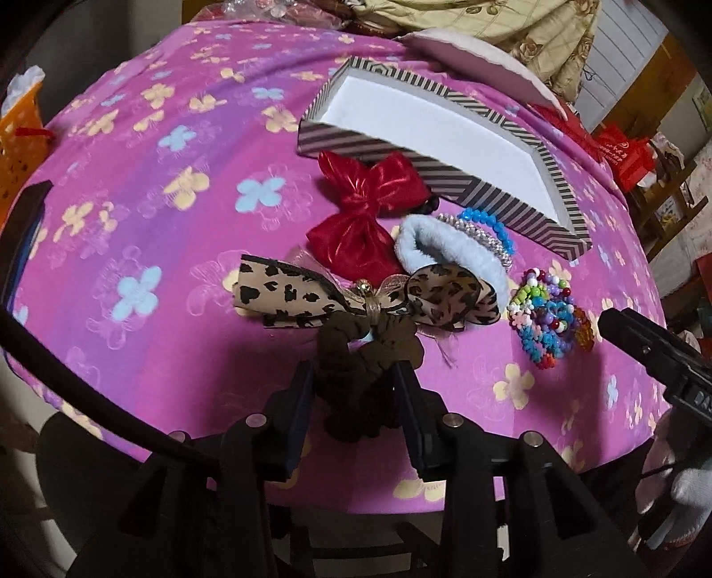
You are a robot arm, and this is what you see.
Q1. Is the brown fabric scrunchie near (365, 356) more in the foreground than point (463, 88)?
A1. Yep

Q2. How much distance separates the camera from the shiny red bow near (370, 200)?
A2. Roughly 176 mm

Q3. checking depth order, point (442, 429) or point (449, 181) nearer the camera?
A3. Point (442, 429)

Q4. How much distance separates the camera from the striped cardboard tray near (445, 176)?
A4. Roughly 200 mm

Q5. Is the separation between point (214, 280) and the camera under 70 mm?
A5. Nope

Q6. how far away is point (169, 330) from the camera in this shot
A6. Roughly 131 mm

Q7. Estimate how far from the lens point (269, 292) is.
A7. Roughly 120 mm

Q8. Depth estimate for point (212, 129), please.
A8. Roughly 200 mm

